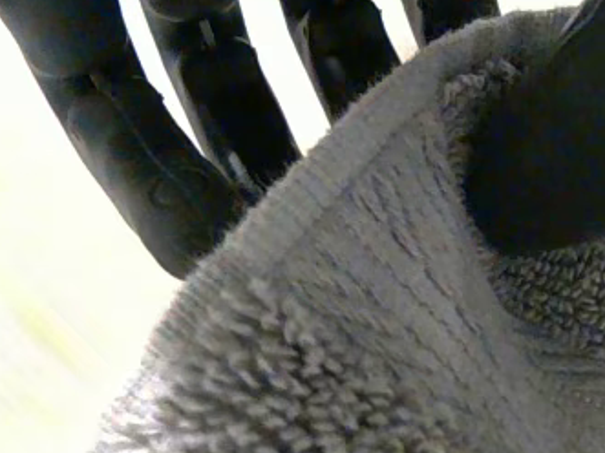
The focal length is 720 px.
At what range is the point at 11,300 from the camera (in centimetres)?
60.0

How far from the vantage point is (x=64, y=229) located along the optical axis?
0.61 m

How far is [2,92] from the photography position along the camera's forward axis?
0.63 metres

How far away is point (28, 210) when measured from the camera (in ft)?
2.01

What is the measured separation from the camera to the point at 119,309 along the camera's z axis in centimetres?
59.1

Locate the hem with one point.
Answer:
(351, 190)

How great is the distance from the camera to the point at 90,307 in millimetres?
594

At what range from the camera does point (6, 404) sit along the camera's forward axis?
1.910 ft
